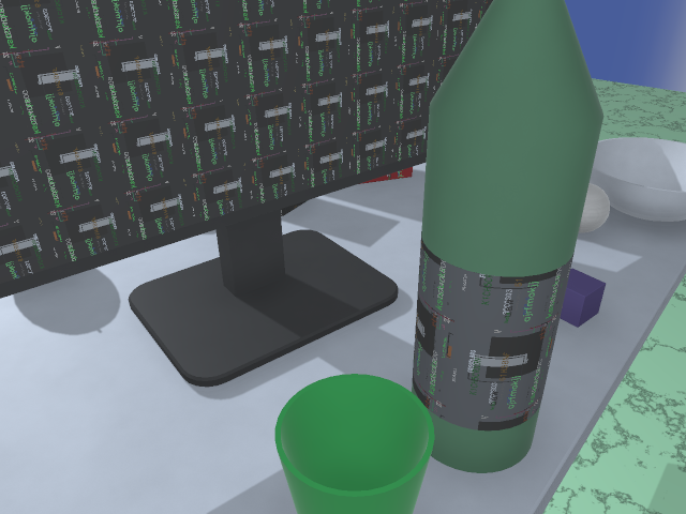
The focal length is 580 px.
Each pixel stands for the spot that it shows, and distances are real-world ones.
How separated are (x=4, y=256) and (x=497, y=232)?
0.33 meters

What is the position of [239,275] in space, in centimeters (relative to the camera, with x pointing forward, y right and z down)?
(54.2, -9.6, 1.7)

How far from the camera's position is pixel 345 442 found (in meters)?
0.35

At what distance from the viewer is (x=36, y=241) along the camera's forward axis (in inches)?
16.11

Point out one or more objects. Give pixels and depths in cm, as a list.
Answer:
- bowl (664, 174): 75.9 cm
- block (581, 298): 50.5 cm
- monitor (157, 154): 43.6 cm

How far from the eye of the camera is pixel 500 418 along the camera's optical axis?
36.1 cm

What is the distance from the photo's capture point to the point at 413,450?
1.073 ft

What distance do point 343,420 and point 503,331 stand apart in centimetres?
10.8

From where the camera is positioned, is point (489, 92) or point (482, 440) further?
point (482, 440)

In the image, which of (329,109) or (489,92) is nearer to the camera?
(489,92)

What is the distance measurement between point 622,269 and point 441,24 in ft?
1.01

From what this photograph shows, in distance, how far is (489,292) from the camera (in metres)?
0.32

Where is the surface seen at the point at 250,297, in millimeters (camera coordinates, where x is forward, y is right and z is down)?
(550, -87, 38)

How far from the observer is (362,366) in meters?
0.48

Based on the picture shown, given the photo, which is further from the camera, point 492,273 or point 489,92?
point 492,273

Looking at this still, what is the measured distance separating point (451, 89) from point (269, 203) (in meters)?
0.26

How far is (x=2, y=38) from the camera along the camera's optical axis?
349mm

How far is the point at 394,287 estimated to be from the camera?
1.839 feet
